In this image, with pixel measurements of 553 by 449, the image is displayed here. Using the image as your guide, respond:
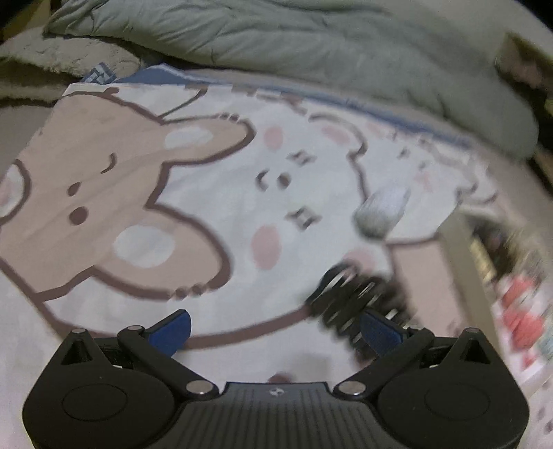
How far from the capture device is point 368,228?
10.73 inches

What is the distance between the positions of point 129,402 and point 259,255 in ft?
0.64

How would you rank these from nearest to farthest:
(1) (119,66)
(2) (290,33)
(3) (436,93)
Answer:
(1) (119,66) < (2) (290,33) < (3) (436,93)

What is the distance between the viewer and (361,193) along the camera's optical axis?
0.31 metres

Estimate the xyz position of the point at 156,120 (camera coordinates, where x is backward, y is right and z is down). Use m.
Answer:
(-0.313, -0.174, -0.195)

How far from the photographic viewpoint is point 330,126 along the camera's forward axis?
37.3 cm

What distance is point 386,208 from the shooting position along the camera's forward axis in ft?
0.85

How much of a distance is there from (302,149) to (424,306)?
0.822 ft

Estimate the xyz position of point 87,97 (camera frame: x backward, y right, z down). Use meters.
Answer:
(-0.274, -0.301, -0.249)

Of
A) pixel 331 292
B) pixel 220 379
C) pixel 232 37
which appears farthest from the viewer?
pixel 232 37

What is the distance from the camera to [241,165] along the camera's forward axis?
295 millimetres

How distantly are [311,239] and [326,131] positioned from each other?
0.21m

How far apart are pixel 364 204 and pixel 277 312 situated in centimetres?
15.6

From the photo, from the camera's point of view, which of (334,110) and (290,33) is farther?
(290,33)

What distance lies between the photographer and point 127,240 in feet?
0.72

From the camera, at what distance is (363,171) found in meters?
0.34

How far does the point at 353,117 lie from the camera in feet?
1.34

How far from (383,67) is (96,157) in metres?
0.69

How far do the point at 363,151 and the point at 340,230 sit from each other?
17.2cm

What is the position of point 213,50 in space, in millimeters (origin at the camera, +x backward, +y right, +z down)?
(-418, -135, -435)

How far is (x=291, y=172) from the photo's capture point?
303 mm

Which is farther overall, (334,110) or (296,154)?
(334,110)

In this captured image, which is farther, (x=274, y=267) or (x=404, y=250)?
(x=404, y=250)
